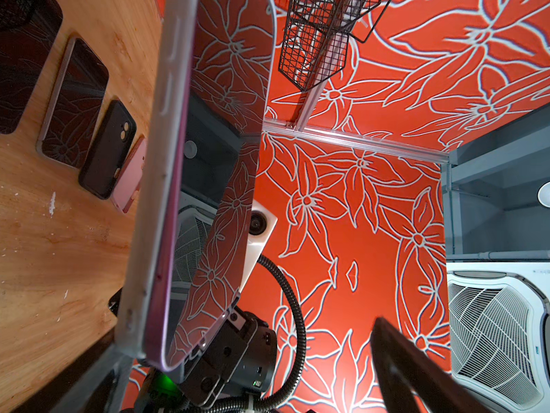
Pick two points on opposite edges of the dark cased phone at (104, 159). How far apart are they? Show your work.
Real size ≈ 15.2 cm
Edge pixels: (91, 192), (126, 109)
Size in pixels = √((126 − 91)² + (192 − 109)²) = 90 px
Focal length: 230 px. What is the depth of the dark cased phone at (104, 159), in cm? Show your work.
Distance from the camera = focal length × real size / size in pixels = 230 × 15.2 / 90 = 38.8 cm
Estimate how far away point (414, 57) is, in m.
0.520
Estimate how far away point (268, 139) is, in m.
0.840
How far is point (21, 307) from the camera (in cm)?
27.9
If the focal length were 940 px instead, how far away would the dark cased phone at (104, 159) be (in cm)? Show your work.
Distance from the camera = focal length × real size / size in pixels = 940 × 15.2 / 90 = 158.8 cm
